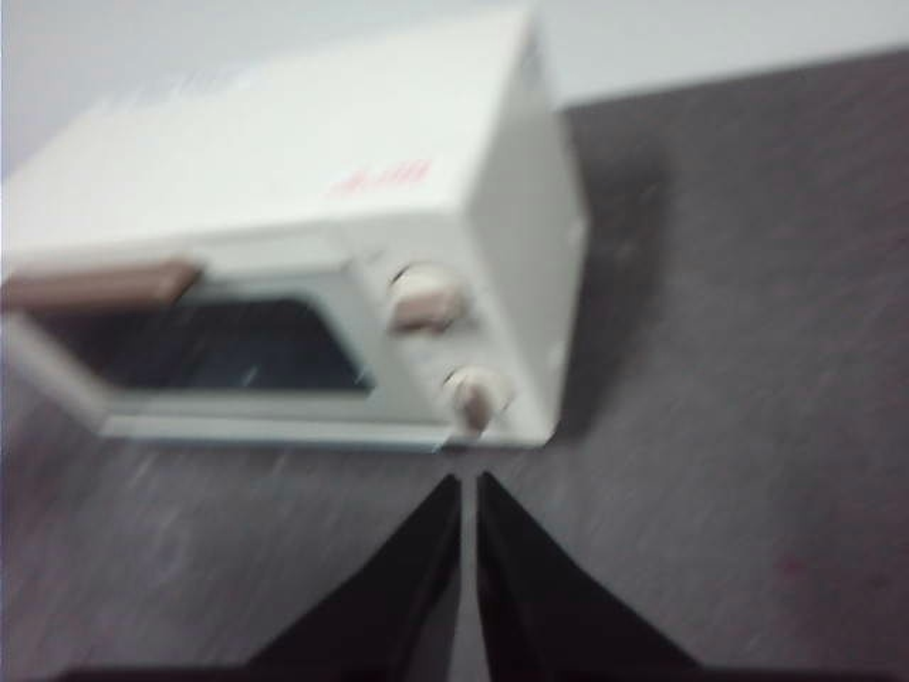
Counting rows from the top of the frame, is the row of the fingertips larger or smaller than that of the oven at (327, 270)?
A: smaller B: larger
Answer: B
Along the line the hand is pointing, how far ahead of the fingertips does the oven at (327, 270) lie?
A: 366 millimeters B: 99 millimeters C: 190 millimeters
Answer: C
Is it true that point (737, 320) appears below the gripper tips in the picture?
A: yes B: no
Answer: B
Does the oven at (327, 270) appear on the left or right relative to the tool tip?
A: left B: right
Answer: A
